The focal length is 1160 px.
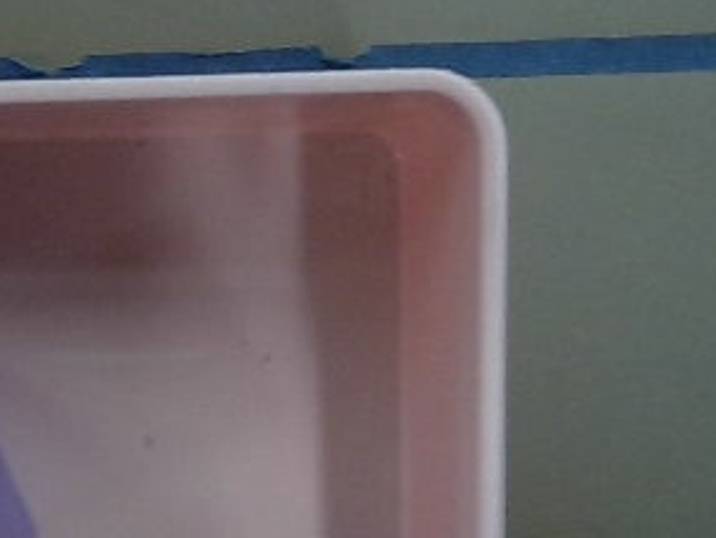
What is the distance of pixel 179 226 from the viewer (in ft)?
1.054

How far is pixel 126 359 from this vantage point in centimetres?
32.5

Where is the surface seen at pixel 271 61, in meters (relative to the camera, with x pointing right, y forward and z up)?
(-0.024, 0.319, 0.058)

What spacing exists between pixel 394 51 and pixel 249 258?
2.78 inches

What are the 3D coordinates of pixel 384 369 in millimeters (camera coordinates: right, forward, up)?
(7, 329, -27)

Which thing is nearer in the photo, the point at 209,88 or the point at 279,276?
the point at 209,88

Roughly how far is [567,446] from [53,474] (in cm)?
14.3

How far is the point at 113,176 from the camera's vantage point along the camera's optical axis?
31.9 centimetres

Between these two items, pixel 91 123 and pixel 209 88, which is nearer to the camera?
pixel 209 88

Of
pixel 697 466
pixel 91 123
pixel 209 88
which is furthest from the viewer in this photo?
pixel 697 466

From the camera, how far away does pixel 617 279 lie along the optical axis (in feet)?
1.083

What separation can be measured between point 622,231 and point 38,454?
0.570 feet

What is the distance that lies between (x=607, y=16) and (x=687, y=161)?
0.045 meters

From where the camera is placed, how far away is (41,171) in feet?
1.044

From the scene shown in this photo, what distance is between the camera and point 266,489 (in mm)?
331

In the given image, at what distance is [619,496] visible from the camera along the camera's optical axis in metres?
0.337

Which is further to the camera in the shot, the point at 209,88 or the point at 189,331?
the point at 189,331

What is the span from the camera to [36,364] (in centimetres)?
32.4

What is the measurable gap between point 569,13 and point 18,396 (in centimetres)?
18.7

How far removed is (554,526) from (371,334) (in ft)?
0.239

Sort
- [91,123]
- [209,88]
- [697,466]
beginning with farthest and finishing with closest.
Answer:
1. [697,466]
2. [91,123]
3. [209,88]

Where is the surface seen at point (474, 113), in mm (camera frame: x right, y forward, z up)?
(22, 219, 29)

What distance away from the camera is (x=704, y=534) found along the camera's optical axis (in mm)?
339
